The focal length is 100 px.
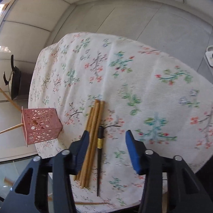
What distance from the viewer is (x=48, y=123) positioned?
224 millimetres

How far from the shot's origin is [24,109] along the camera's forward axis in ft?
0.63

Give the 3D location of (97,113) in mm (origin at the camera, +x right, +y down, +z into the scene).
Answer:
(-15, 13, 174)

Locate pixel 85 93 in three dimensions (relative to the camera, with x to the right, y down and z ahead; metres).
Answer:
(-0.040, -0.026, 0.193)

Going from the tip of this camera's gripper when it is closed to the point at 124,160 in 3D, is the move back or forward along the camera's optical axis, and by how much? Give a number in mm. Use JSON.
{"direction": "forward", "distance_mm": 20}

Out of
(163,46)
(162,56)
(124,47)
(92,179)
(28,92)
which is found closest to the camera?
(162,56)

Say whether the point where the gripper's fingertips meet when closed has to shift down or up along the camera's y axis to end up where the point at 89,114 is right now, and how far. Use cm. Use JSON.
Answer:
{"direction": "up", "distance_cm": 2.4}

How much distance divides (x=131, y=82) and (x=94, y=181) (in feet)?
0.76

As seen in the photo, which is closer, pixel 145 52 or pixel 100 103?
pixel 145 52

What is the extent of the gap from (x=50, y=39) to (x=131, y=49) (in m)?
1.21

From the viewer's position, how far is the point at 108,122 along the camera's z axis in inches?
6.57

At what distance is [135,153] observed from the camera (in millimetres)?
76

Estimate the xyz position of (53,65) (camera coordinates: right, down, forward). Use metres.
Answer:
(-0.175, -0.136, 0.283)

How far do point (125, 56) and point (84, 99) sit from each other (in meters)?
0.11

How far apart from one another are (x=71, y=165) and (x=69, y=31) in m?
1.05

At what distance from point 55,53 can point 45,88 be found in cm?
12.8

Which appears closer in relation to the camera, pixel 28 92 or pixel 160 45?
pixel 160 45

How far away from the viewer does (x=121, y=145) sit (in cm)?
15.3

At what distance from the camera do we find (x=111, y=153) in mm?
165

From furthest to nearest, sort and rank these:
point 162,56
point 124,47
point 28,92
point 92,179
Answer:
point 28,92 > point 92,179 > point 124,47 > point 162,56

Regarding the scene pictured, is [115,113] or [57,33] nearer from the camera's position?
[115,113]

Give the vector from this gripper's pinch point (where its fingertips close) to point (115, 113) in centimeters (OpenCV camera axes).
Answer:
(1.1, -2.7, 3.0)

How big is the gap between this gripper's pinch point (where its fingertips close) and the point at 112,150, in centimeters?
5.1

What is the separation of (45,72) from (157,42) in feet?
1.54

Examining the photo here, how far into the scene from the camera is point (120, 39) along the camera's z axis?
0.497 ft

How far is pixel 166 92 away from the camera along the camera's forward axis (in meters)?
0.11

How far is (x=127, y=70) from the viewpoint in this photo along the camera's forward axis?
14.1cm
